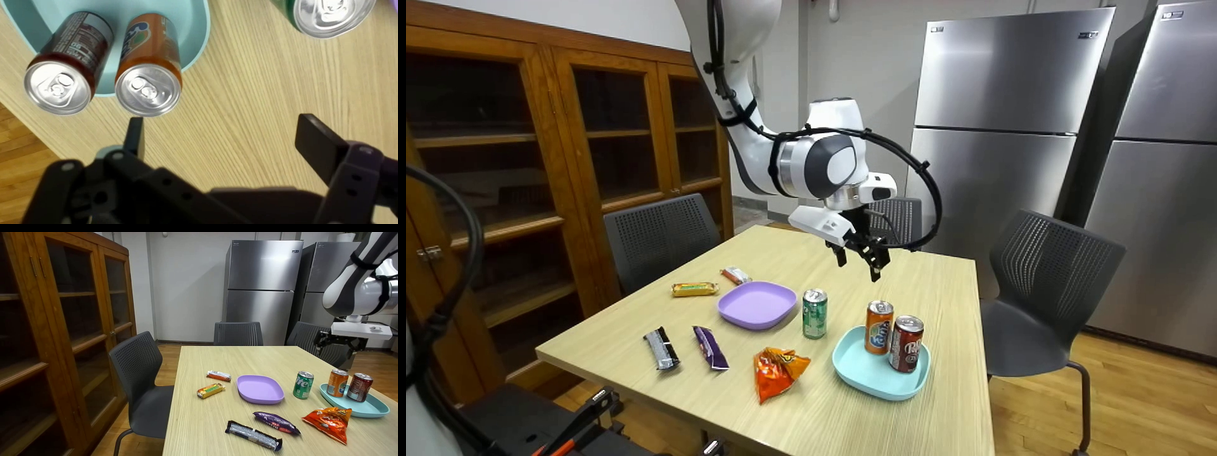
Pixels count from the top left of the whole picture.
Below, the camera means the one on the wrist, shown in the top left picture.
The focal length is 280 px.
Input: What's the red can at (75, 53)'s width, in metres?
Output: 0.05
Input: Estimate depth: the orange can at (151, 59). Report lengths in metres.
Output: 0.22
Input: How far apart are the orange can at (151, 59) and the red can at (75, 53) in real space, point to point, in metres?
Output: 0.06
